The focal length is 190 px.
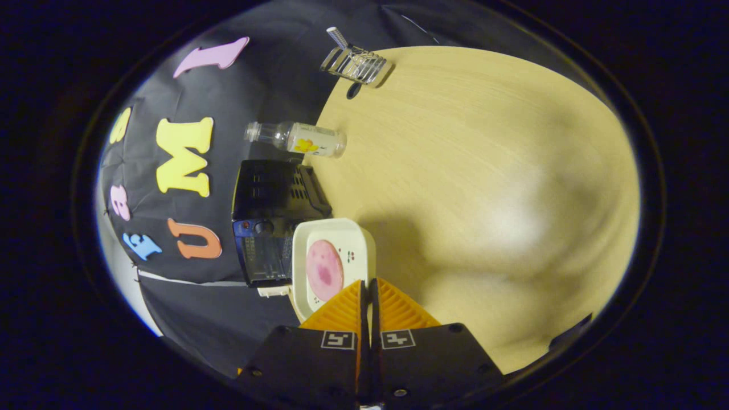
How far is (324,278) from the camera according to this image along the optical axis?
20.3 cm

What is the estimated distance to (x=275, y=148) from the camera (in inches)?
22.91

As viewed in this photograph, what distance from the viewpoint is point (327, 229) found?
20.5cm

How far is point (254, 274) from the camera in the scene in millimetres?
440

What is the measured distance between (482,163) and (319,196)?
12.46 inches

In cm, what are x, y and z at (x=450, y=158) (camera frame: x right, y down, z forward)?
(8.5, -5.8, 16.3)

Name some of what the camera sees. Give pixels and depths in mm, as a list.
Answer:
- white square plate (352, 241): 174 mm

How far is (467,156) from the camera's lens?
0.15m

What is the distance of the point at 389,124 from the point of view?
0.764ft

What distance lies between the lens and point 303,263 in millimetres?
241

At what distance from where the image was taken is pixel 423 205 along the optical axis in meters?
0.19

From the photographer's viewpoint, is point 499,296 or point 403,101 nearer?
point 499,296

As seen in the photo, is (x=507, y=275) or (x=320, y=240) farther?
(x=320, y=240)

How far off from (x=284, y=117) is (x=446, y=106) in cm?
55.4

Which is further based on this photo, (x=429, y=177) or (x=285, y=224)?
(x=285, y=224)

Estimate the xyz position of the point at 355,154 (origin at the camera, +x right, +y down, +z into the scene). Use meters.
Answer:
(-0.017, -0.107, 0.301)

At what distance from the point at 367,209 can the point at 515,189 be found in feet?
0.65

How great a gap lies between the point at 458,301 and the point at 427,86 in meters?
0.28
